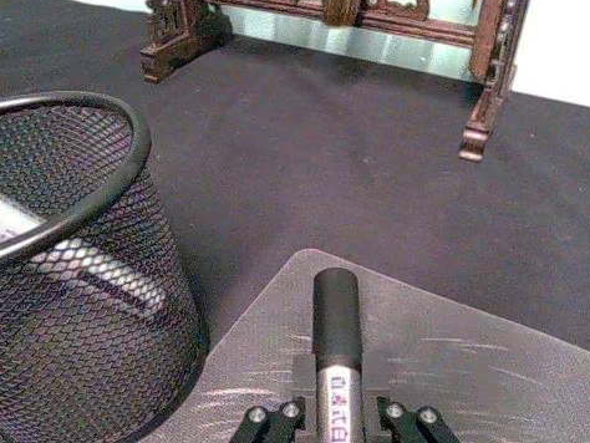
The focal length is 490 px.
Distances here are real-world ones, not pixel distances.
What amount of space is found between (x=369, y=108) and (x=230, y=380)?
8.60 inches

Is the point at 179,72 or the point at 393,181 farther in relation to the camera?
the point at 179,72

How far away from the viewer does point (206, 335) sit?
20.6 cm

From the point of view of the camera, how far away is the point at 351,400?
146 mm

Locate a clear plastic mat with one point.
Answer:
(517,377)

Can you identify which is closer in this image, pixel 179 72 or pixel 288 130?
pixel 288 130

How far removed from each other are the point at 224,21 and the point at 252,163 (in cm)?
19.8

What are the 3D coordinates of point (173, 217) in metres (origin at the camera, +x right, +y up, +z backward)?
(-0.065, 0.002, -0.268)

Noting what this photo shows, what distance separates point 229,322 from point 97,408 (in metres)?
0.066

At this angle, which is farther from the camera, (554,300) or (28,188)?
(554,300)

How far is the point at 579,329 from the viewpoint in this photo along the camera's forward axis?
0.198 metres

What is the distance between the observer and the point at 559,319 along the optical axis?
0.665 feet

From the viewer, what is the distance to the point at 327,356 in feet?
0.508

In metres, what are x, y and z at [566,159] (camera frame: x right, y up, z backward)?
(0.162, 0.037, -0.283)

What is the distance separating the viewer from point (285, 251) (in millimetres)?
242

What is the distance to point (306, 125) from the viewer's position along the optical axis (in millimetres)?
328

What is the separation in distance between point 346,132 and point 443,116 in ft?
0.225

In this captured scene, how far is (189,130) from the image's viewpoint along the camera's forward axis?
0.333 m
